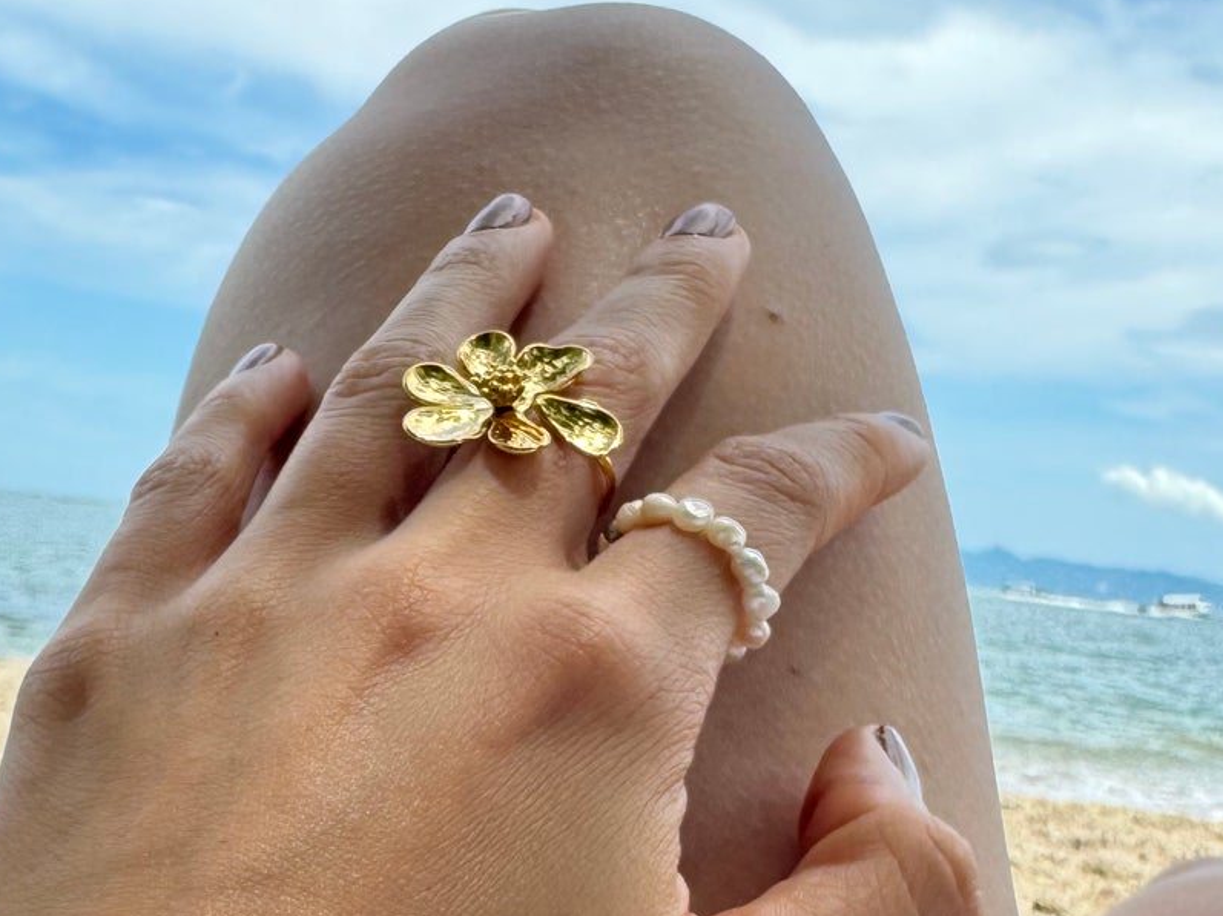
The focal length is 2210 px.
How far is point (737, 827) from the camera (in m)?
0.273
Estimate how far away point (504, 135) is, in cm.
31.1
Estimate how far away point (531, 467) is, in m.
0.263
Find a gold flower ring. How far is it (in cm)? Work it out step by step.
Position in the image: (511, 402)
Edge pixels: (405, 381), (625, 428)
Span in pixels = √((625 - 405)² + (428 - 381)²) = 225 px
True span ≈ 2.7 cm
Depth = focal length × true span / span in pixels = 2210 × 2.7 / 225 = 26.5 cm
